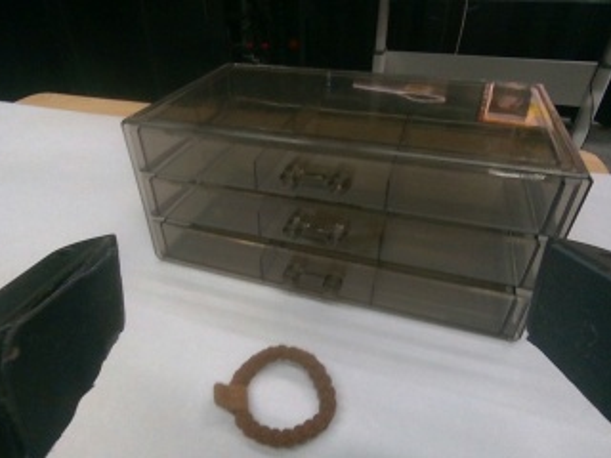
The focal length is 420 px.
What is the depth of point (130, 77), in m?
1.495
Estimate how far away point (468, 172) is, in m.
0.187
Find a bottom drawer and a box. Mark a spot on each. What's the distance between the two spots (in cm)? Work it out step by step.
Bottom drawer: pixel (468, 306), depth ≈ 22.5 cm
Box: pixel (377, 191), depth ≈ 20.7 cm
Gap across the image ≈ 8.1 cm
Depth gap = 22.5 − 20.7 = 1.8 cm
Distance = √(gap across the image² + depth gap²) = √(8.1² + 1.8²) = 8.3 cm
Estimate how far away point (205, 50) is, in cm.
154.9
